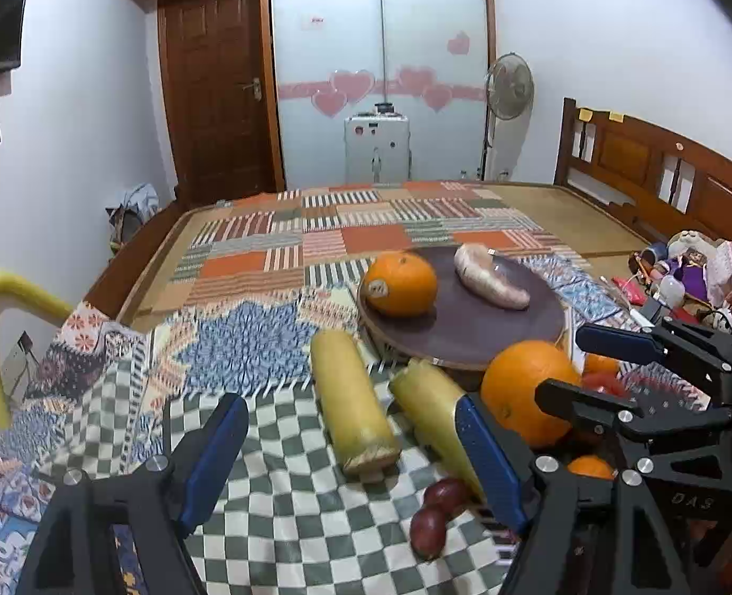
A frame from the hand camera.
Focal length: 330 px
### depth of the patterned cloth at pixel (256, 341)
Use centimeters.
28.3 cm, roughly.

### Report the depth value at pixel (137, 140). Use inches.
Somewhere near 66.5 in.

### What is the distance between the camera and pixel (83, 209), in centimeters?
Roughly 111.6 cm.

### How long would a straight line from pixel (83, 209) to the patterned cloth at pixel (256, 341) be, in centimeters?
Close to 162.5 cm.

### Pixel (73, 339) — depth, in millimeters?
Close to 408 mm.

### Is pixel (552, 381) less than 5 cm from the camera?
no

